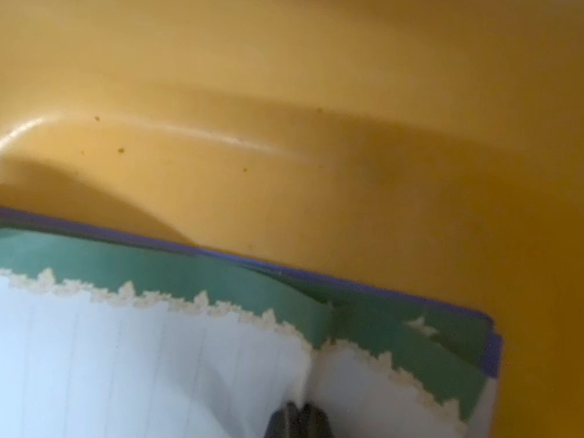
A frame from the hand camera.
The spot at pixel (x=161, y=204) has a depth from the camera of 9.2 cm.
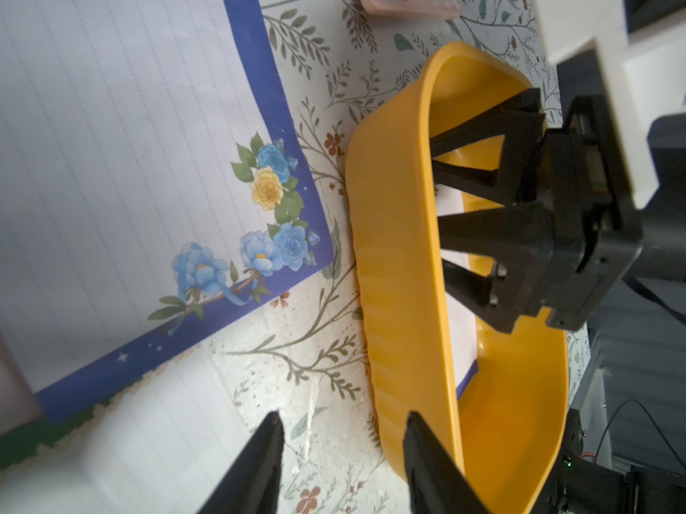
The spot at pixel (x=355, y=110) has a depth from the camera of 18.2 cm.
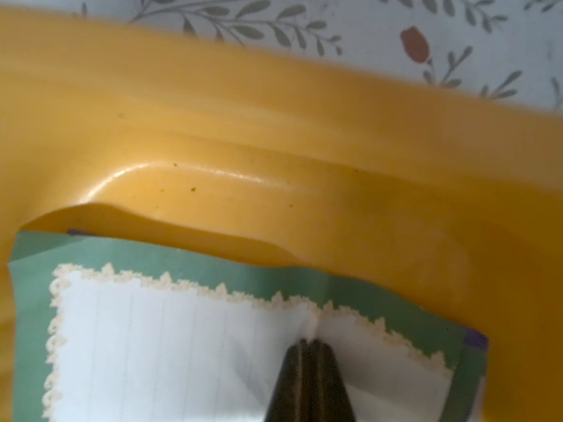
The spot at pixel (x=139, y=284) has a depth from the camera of 10.1 cm.
